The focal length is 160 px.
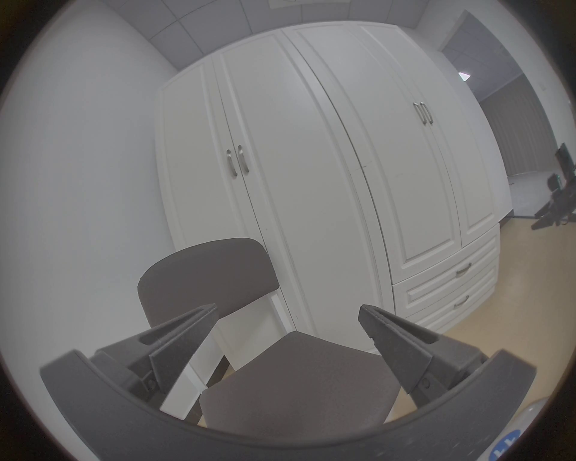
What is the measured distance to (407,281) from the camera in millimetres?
484

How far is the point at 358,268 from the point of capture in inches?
19.80

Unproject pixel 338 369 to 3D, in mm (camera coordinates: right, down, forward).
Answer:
(116, 311, 267)

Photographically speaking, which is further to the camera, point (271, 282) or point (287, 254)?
point (287, 254)

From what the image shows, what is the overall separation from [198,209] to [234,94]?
1.658ft

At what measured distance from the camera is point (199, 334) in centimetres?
6.8

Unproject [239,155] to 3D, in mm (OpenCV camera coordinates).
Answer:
(-171, -269, 510)

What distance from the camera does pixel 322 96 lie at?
0.463m

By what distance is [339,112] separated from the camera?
0.463 m

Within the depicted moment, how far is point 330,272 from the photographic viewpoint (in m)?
0.515

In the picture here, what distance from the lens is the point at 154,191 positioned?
67.2cm

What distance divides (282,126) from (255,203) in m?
0.297

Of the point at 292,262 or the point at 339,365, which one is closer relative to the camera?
the point at 339,365

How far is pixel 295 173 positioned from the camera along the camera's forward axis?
0.501 m

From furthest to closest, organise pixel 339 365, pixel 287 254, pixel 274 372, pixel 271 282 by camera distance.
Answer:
pixel 287 254 → pixel 271 282 → pixel 274 372 → pixel 339 365

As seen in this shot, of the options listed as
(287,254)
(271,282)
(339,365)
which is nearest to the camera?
(339,365)

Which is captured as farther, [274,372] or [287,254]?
[287,254]

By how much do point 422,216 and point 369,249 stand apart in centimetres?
25.3

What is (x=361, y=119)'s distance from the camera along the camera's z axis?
1.496ft

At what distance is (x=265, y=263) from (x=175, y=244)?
423 millimetres

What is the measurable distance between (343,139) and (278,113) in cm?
25.6

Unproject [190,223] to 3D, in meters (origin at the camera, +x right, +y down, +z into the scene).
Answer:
(-0.387, -0.032, 0.559)

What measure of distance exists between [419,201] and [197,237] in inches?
33.67
